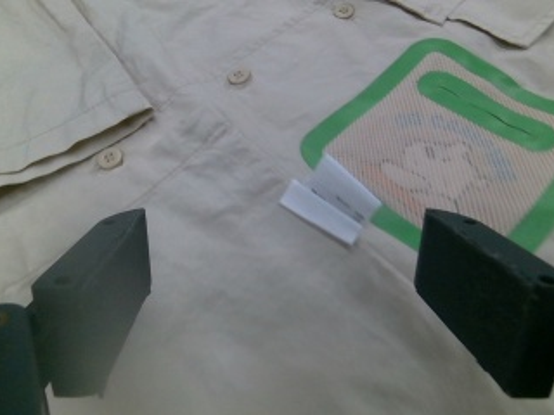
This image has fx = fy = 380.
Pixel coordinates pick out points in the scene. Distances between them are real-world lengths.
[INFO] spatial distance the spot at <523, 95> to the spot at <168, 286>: 174 millimetres.
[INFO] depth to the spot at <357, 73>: 185 millimetres.
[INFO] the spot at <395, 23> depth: 201 millimetres.
